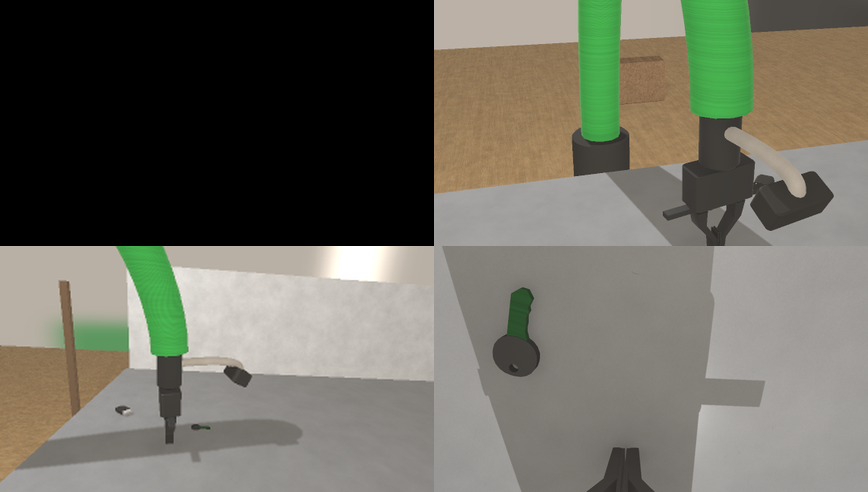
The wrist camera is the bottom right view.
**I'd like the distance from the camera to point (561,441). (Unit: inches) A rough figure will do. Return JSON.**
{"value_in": 6}

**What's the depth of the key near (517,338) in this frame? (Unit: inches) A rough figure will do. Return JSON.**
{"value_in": 5}

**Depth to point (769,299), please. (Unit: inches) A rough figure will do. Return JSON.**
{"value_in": 5}

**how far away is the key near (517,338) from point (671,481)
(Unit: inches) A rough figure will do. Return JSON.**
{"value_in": 4}

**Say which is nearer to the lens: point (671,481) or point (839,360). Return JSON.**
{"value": "point (839,360)"}

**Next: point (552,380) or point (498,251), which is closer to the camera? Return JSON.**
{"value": "point (498,251)"}

